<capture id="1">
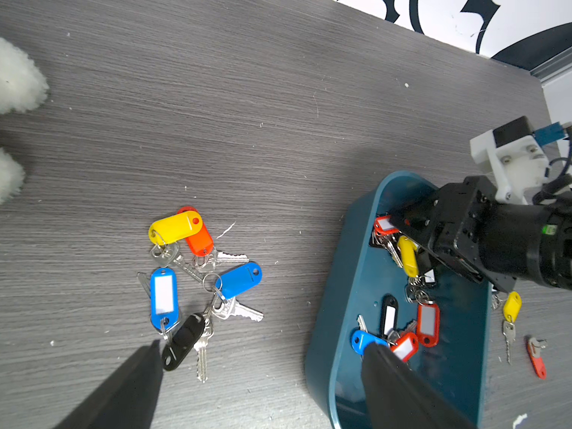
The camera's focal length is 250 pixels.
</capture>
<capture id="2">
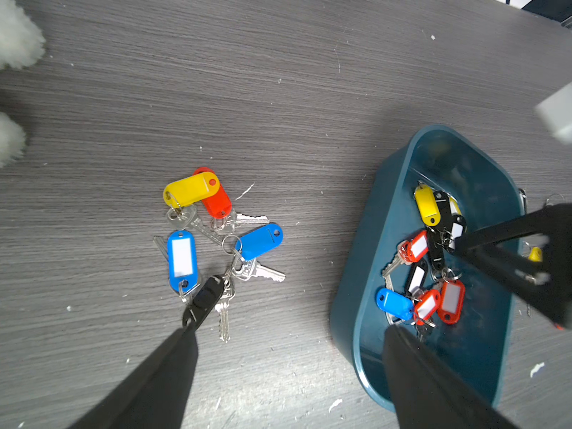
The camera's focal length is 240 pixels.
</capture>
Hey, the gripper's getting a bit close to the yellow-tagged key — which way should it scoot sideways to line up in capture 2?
Left
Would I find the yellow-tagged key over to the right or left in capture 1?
Left
